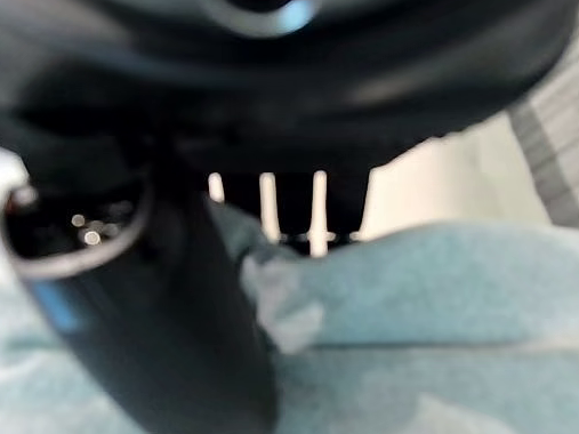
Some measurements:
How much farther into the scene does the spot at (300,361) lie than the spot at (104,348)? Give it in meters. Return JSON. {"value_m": 0.035}
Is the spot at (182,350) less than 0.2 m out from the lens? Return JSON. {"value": true}
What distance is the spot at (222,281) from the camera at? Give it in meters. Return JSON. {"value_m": 0.071}
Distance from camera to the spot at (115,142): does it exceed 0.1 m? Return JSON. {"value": false}
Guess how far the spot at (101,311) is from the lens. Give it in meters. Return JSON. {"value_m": 0.056}
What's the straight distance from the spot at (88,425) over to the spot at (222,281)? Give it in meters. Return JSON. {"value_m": 0.049}
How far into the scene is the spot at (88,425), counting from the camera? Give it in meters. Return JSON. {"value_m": 0.078}
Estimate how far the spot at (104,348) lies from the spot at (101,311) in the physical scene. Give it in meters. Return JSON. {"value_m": 0.008}
